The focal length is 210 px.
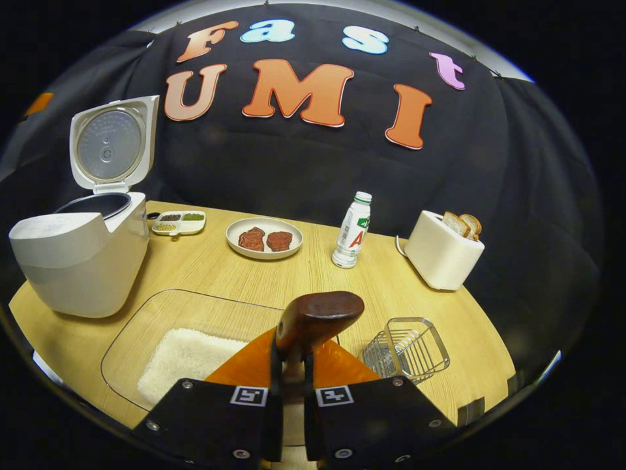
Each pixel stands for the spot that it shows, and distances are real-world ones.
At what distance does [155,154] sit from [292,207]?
0.680 m

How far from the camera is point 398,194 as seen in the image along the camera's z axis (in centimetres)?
73.2

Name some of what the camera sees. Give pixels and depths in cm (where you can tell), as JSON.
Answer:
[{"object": "wooden spoon", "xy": [317, 316], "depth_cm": 7.5}, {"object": "wire chopstick holder", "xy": [409, 349]}]

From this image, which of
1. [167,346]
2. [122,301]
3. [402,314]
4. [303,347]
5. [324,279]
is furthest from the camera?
[324,279]

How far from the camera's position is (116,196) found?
0.928 ft

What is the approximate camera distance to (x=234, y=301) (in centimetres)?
32.4

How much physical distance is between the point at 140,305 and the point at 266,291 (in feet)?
0.799

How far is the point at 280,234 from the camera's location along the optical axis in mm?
585

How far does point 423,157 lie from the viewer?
0.652m

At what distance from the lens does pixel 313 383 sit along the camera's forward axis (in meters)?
0.074

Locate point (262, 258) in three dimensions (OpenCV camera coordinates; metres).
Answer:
(-0.115, 0.062, 0.463)

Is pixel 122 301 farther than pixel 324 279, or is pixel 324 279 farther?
pixel 324 279

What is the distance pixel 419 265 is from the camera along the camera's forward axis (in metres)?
0.516

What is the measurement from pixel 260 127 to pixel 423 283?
2.472 feet

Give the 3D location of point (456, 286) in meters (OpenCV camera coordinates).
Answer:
(0.388, 0.149, 0.442)

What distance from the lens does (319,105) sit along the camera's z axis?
1.910 feet

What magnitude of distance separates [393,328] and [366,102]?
0.748 metres

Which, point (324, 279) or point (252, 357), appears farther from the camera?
point (324, 279)
